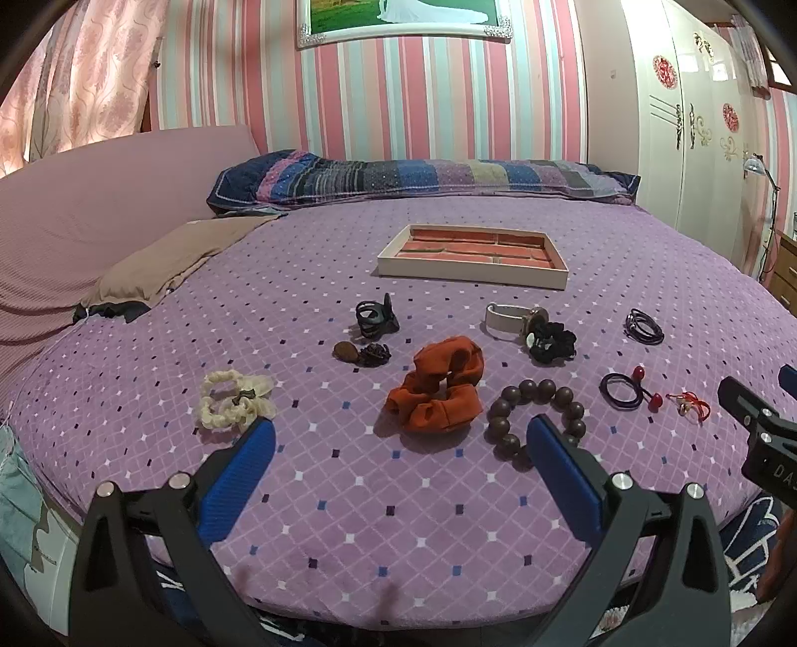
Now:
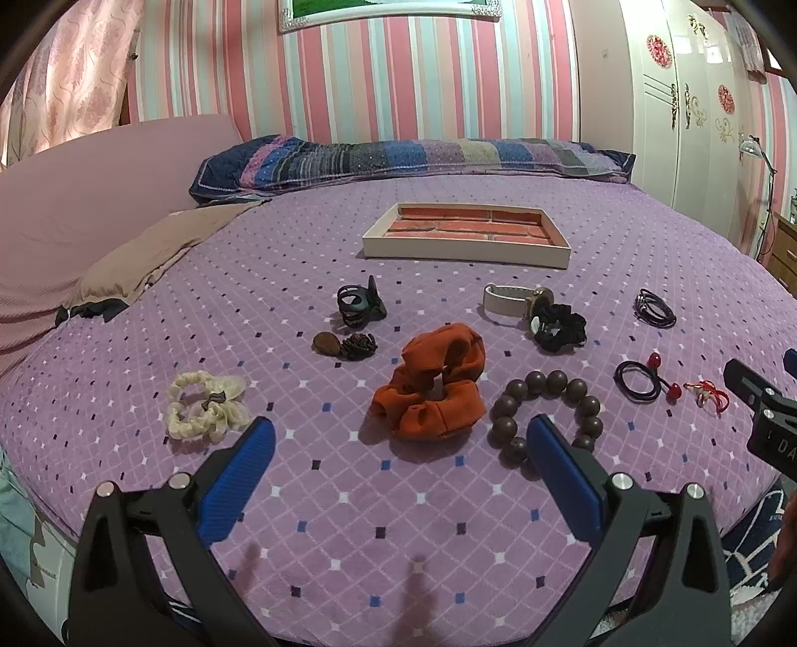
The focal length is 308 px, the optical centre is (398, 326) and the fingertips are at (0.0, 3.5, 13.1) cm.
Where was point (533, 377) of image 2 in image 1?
[526, 385]
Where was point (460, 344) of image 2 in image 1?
[462, 353]
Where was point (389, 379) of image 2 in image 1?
[401, 382]
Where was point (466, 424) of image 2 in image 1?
[465, 420]
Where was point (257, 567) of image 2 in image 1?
[278, 542]
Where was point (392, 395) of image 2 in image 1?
[404, 394]
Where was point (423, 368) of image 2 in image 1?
[431, 372]
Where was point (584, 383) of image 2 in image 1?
[571, 391]
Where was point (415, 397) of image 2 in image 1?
[423, 397]
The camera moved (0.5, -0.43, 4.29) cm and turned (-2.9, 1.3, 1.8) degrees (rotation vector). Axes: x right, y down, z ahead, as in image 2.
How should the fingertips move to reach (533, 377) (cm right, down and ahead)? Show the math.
Match in image 1: (526, 385)
Lens distortion: small
With the camera's turn undone = (526, 385) rotated by (2.9, -1.3, -1.8) degrees = (518, 365)
Shift in x = 518 - 533 = -15 px
Pixels from centre = 518 - 398 = 120 px
Depth = (focal length * move right - pixels from centre * move ahead) / shift = (308 * 0.5 - 120 * 4.29) / (-15) = (154 - 514.8) / (-15) = -360.8 / (-15) = 24.1 cm
Right of the camera ≈ 11.4 cm
Down from the camera ≈ 4.4 cm
From the fingertips = (right, down, depth) - fingertips = (11.4, 4.4, 24.1) - (0.0, 3.5, 13.1) = (11.4, 0.9, 11.0) cm
Between the fingers? no
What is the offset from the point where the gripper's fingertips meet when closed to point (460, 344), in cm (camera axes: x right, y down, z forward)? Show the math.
Match in image 1: (462, 353)
Lens distortion: small
With the camera's turn undone = (462, 353) rotated by (2.9, -1.3, -1.8) degrees = (455, 335)
Shift in y = 335 - 344 = -9 px, too small to triangulate
Depth ≈ 21.3 cm
Right of the camera = (x - centre x) * depth / focal length = (460 - 398) * 21.3 / 308 = 4.3 cm
Down from the camera = (y - centre y) * depth / focal length = (344 - 326) * 21.3 / 308 = 1.2 cm
From the fingertips = (right, down, depth) - fingertips = (4.3, 1.2, 21.3) - (0.0, 3.5, 13.1) = (4.3, -2.3, 8.2) cm
Between the fingers? no
